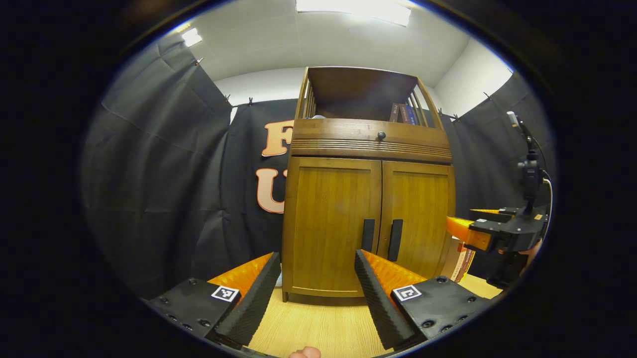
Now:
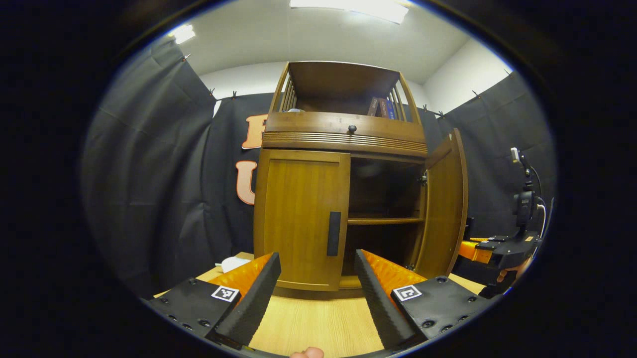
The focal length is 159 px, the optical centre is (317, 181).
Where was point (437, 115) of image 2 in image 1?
[452, 118]
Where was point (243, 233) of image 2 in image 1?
[264, 241]
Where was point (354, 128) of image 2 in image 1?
[383, 135]
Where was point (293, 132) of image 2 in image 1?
[322, 139]
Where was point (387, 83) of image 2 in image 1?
[405, 88]
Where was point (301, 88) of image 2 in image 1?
[321, 94]
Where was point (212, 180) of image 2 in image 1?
[232, 187]
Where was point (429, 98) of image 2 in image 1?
[442, 101]
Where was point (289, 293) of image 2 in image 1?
[316, 300]
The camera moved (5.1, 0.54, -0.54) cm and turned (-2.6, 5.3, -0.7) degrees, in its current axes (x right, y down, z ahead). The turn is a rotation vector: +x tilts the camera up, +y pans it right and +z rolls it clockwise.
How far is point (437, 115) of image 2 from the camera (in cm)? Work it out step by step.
In image 1: (452, 118)
Lens distortion: too large to triangulate
Depth ~ 108.7 cm
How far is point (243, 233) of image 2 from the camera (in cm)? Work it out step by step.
In image 1: (264, 241)
Lens distortion: too large to triangulate
Depth ~ 97.1 cm
